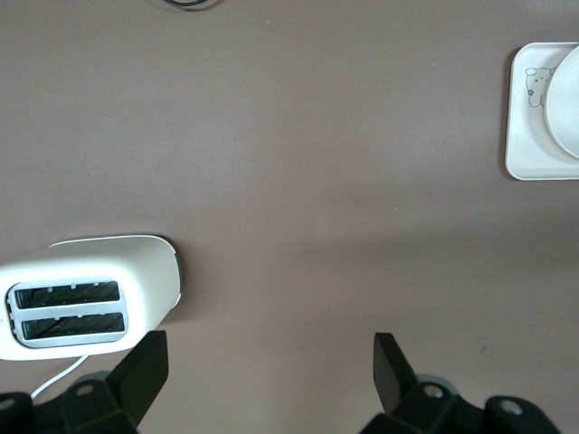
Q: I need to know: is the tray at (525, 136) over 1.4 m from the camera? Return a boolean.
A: false
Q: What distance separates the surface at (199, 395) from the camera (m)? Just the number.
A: 0.630
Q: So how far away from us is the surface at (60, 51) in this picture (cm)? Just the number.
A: 54.1
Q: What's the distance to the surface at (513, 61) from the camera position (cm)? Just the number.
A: 56.9
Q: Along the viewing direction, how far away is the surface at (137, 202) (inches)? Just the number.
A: 22.8
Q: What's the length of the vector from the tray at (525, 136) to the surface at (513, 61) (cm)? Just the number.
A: 12.2
